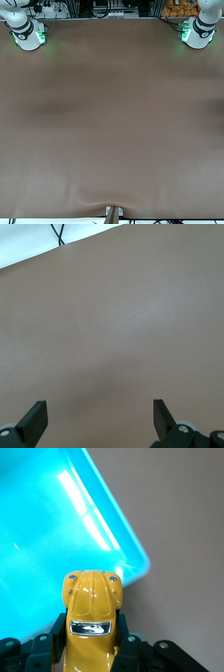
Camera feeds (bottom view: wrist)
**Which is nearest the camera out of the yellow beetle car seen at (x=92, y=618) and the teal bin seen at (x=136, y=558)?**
the yellow beetle car

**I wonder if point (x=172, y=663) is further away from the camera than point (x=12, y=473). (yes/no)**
no

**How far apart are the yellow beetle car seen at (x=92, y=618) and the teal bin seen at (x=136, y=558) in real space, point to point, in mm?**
116 millimeters

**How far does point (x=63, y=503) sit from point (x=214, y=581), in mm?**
285 millimeters

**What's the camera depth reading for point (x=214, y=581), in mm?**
313 millimeters

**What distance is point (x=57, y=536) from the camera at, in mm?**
296 millimeters

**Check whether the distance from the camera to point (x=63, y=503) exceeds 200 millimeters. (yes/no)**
yes

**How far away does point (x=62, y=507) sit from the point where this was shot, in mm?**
296 millimeters

